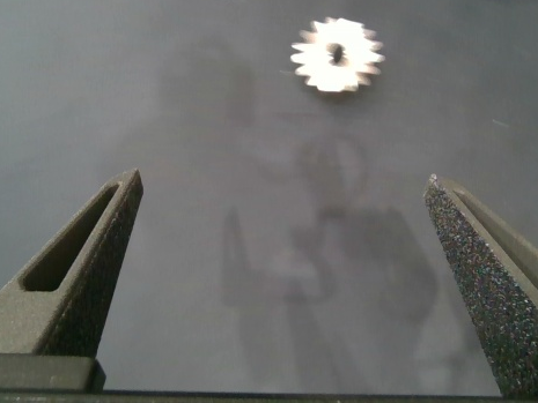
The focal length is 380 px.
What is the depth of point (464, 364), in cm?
22.0
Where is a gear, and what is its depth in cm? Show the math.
Pixel: (338, 56)
Edges: (331, 91), (344, 18)
Size in the image = √((344 - 331)² + (91 - 18)²) = 74 px
Real size ≈ 4.3 cm
Distance from the camera = focal length × real size / size in the image = 380 × 4.3 / 74 = 22.1 cm
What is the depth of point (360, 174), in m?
0.233
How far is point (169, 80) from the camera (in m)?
0.254
